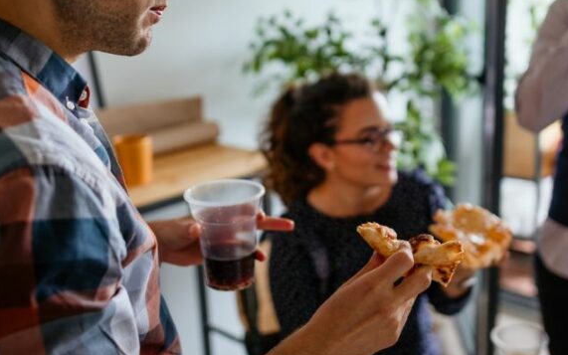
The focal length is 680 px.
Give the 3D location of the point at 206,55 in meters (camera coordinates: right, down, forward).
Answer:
(-0.28, -0.45, 2.54)

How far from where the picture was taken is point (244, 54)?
2672 millimetres

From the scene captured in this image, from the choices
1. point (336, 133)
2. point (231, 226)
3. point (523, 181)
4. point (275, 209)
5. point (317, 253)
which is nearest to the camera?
point (231, 226)

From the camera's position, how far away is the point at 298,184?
176cm

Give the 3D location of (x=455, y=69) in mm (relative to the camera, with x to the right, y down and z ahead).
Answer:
(690, -437, 2680)

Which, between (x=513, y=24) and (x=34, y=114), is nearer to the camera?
(x=34, y=114)

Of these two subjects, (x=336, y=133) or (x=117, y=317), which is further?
(x=336, y=133)

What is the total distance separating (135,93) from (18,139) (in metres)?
1.74

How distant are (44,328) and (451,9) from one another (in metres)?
3.04

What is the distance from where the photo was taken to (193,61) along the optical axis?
2505mm

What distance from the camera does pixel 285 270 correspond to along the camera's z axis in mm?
1460

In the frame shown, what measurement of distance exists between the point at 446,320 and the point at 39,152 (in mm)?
1690

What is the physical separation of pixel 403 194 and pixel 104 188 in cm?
108

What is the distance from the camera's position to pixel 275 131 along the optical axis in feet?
6.17

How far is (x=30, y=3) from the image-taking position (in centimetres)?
79

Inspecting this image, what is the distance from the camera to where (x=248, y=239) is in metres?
1.13

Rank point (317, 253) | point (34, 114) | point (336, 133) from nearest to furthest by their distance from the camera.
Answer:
point (34, 114) < point (317, 253) < point (336, 133)

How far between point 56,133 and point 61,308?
0.17m

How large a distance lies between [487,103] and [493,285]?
0.72m

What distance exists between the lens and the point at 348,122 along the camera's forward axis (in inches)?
67.1

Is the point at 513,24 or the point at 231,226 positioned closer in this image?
the point at 231,226

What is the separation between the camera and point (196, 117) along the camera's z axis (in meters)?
2.48

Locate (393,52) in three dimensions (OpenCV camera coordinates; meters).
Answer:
(0.52, -0.60, 3.18)
